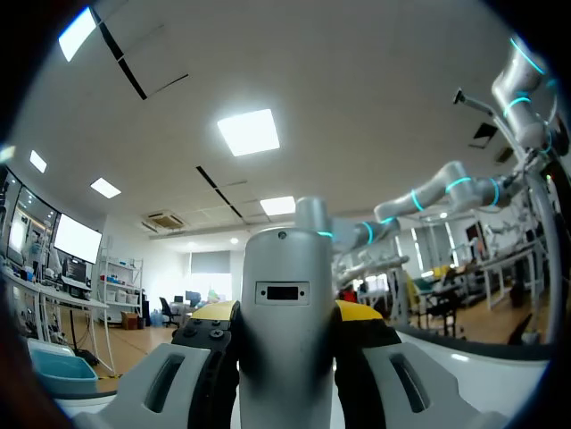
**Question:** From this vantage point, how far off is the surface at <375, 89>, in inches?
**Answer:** 57.6 in.

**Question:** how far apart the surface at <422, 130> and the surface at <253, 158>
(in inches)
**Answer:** 93.4 in.

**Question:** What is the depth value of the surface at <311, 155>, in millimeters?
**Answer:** 2419 mm.

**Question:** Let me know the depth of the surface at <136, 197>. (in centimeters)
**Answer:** 263.3 cm.

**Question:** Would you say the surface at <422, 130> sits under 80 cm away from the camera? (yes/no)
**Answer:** No.

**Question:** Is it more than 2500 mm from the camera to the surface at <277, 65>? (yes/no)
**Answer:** No.

